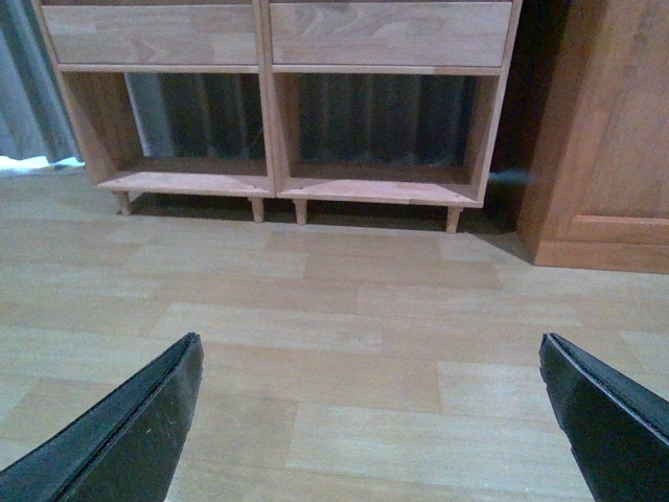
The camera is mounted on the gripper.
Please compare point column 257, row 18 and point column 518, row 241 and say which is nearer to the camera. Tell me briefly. Point column 257, row 18, it seems.
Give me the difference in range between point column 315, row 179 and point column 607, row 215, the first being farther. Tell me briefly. Roughly 29.7 cm farther from the camera.
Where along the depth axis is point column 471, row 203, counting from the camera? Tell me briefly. That's 116.2 cm.
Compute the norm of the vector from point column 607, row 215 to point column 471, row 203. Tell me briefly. Straight line: 32.6 cm.
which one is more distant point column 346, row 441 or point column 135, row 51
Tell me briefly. That would be point column 135, row 51.
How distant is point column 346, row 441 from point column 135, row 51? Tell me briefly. The distance is about 103.2 cm.
